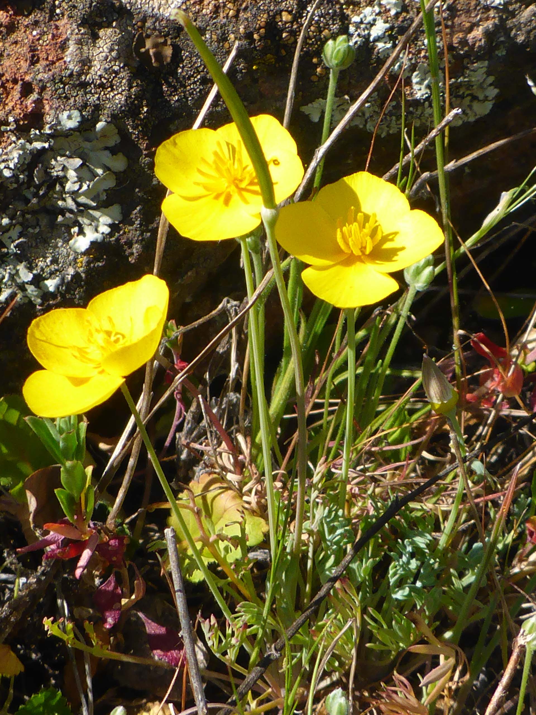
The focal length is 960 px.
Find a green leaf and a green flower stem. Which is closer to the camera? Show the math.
Green leaf: pixel (218, 520), depth ~ 20.1 cm
Green flower stem: pixel (298, 374), depth ~ 14.4 cm
Depths: 14.4 < 20.1
Closer: green flower stem
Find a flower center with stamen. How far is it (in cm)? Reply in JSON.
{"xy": [228, 175], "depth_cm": 16.5}
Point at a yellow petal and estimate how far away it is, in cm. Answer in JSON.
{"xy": [66, 392], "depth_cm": 15.4}
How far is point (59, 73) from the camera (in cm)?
20.3
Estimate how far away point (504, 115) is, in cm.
22.1
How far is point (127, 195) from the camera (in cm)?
20.9
